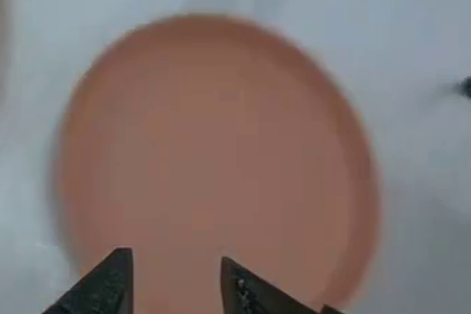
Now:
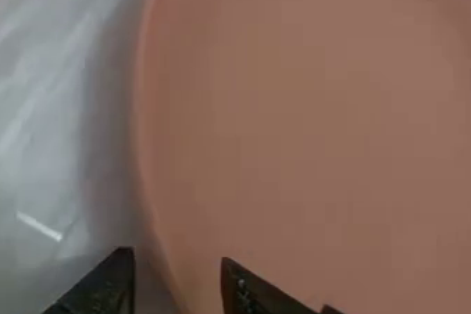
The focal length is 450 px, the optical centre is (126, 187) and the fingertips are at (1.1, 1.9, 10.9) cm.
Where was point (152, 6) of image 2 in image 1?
[68, 125]
